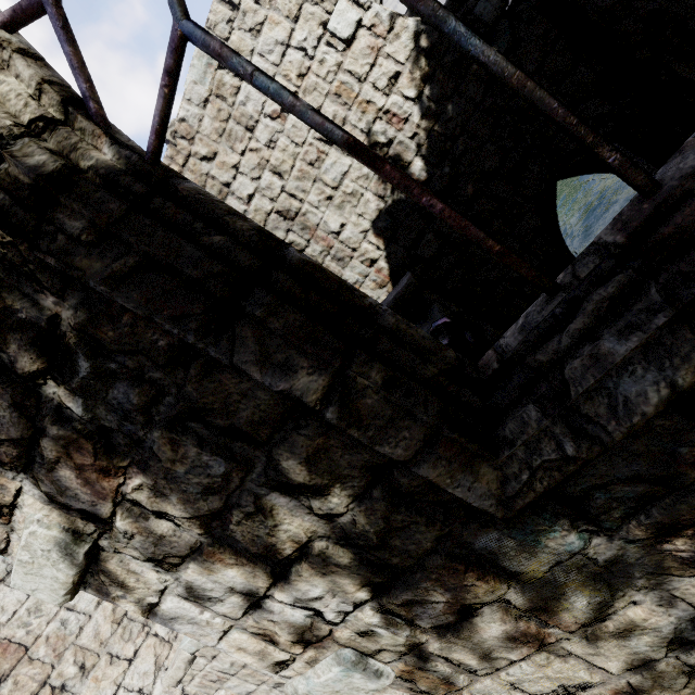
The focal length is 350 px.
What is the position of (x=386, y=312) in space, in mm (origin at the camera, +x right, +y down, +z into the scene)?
(139, -127, 1252)

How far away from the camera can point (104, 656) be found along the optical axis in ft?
17.9

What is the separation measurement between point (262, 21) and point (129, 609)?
7056mm

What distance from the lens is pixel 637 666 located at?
165 cm

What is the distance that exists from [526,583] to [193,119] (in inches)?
286

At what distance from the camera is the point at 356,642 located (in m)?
1.83

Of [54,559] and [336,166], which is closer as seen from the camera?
[54,559]

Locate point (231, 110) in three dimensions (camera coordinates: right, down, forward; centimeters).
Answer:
(-189, -387, 567)

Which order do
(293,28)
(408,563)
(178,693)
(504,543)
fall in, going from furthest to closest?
(178,693)
(293,28)
(408,563)
(504,543)

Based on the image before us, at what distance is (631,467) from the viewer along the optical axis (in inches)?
45.9

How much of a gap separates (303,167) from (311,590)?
237 inches

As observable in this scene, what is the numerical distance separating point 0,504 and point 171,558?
841 mm

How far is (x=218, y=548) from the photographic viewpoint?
63.6 inches

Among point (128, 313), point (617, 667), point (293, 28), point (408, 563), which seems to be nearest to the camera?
point (128, 313)

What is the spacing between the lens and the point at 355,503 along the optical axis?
138 centimetres

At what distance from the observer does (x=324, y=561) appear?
1.57m

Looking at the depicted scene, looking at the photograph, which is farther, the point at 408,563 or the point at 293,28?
the point at 293,28

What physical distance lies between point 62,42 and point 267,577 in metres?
2.13

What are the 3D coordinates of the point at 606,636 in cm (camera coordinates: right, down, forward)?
(117, 131, 158)

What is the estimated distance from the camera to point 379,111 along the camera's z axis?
5.46 m

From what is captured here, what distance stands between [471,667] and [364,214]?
5913 millimetres

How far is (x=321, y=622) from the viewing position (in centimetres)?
179
